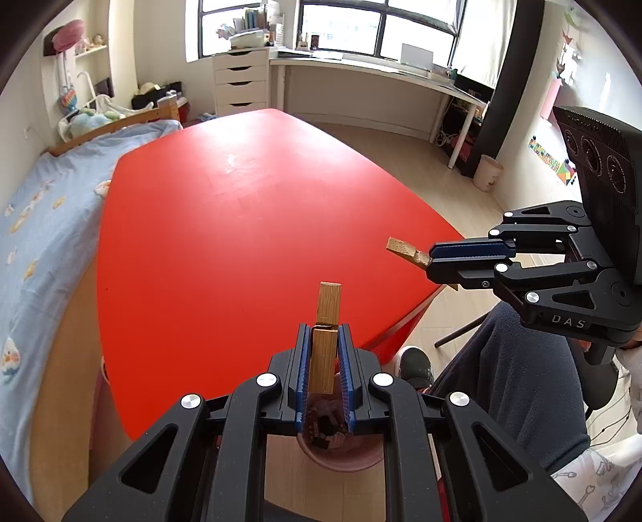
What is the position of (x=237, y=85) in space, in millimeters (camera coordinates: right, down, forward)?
(-527, -1136, 1113)

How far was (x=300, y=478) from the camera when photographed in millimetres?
476

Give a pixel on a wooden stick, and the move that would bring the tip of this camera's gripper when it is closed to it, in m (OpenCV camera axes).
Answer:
[326,317], offset (0.002, -0.012, -0.005)

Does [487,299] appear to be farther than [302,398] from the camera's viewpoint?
Yes

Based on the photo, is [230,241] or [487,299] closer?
[230,241]

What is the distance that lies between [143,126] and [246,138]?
2.090 ft

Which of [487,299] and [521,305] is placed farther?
[487,299]

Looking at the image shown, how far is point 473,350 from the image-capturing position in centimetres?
31.7

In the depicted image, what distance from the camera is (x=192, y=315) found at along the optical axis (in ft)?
0.772

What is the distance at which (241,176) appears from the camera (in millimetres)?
399

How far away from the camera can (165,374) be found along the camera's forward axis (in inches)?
7.56

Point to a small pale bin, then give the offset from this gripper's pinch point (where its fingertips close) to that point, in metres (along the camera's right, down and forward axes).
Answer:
(487, 173), offset (1.159, -0.737, 1.235)

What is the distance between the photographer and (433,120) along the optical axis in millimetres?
1734

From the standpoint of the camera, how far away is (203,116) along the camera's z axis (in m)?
1.611

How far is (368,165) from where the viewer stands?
1.501 ft

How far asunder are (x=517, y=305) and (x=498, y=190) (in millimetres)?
1870

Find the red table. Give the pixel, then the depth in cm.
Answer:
(241, 208), 34.6 cm

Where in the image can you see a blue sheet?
[43,217]

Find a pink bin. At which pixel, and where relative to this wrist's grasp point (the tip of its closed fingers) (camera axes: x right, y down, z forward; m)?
(340, 449), offset (0.042, 0.413, 0.379)

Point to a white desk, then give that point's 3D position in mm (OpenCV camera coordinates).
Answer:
[366, 66], at (259, -1247, 1093)

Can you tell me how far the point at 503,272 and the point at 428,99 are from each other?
2.227m

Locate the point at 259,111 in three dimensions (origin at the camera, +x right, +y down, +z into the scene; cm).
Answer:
(-20.6, -51.3, 64.7)

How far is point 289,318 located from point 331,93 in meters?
2.042
